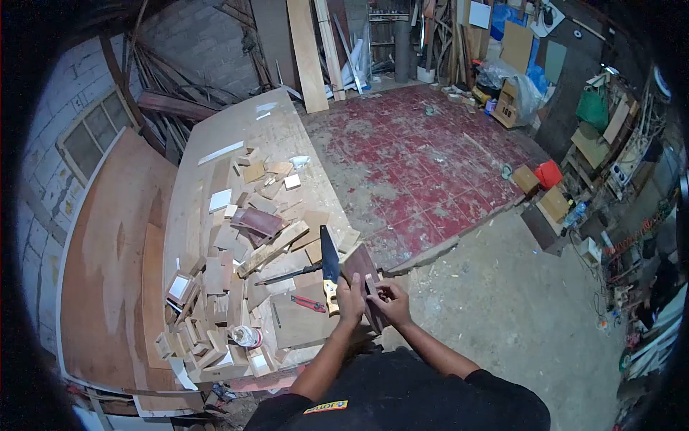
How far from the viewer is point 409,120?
243.5 cm

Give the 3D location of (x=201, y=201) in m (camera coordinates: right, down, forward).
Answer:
(-0.970, -0.133, 1.133)

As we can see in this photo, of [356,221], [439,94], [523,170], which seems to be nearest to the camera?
[356,221]

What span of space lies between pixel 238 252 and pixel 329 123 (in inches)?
84.21

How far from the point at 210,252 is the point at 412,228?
1400mm

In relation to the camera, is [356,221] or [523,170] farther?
[523,170]

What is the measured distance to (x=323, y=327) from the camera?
0.765 m

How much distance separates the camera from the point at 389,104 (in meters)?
2.696

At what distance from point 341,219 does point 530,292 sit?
180.3 cm

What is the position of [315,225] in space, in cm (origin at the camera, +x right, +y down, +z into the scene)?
(-19.4, 1.0, 102.2)

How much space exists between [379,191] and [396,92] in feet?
6.582

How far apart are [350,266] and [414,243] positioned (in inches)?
45.87

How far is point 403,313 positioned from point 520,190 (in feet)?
7.228

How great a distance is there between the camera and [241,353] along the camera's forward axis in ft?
2.192

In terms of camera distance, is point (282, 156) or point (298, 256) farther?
point (282, 156)

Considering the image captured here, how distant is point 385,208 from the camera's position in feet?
5.871

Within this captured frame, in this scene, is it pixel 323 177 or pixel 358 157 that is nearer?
pixel 323 177

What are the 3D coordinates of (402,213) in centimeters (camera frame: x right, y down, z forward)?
(37.0, -7.3, 175.2)

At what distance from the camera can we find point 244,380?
0.657 meters

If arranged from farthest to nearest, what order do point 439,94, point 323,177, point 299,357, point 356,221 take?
point 439,94
point 356,221
point 323,177
point 299,357

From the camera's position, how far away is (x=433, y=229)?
1644 millimetres

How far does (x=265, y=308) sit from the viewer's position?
80.6 cm

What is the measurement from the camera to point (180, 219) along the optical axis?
106.4 centimetres
